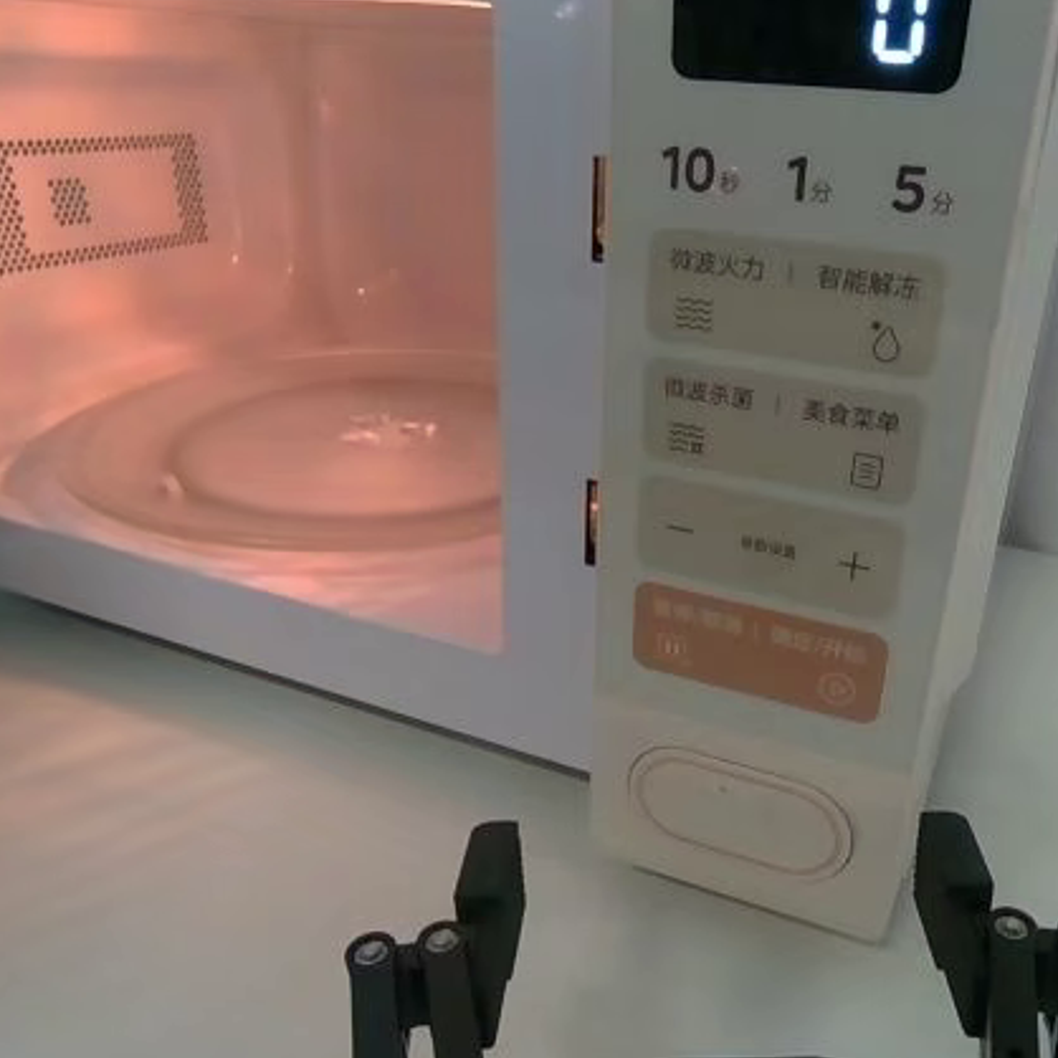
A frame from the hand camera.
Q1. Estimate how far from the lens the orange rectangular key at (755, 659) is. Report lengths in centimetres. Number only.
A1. 22.6

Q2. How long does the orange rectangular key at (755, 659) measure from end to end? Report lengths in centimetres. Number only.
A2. 5.8

